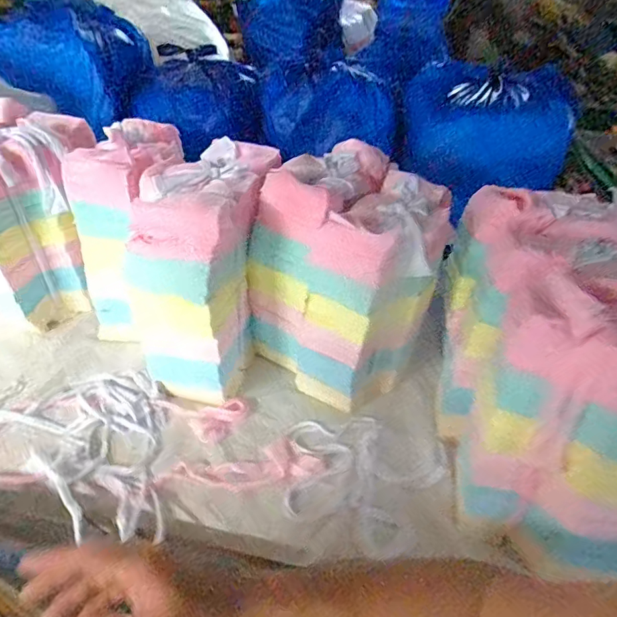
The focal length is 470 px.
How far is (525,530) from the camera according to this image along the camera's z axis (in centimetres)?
55.4

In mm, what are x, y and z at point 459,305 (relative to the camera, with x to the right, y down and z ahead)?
(245, -5, 758)

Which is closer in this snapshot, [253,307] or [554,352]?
[554,352]

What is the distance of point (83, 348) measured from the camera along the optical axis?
0.863 m

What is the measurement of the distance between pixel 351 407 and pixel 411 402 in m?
0.111

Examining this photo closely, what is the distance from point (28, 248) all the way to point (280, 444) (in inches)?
22.71

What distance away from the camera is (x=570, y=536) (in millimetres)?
528

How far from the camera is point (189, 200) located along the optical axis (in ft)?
2.000

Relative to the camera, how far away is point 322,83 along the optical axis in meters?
1.267

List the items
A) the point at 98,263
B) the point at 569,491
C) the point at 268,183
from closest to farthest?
1. the point at 569,491
2. the point at 268,183
3. the point at 98,263

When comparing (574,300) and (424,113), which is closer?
(574,300)

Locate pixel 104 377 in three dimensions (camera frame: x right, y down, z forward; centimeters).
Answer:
(-34.6, 11.8, 79.1)

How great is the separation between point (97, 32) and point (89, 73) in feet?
0.380

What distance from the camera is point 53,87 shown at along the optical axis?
51.53 inches

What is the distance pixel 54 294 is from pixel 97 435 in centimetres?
34.4

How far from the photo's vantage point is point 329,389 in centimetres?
77.2

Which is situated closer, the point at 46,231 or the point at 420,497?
the point at 420,497

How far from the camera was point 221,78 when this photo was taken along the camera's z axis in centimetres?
133.0

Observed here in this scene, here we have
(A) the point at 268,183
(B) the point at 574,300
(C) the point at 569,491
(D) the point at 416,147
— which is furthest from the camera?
(D) the point at 416,147

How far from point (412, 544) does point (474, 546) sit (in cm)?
7.9

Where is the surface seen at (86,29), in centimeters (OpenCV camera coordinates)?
(-60.9, -76.6, 128.1)

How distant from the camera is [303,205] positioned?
0.672 m

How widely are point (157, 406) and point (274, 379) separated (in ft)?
0.657
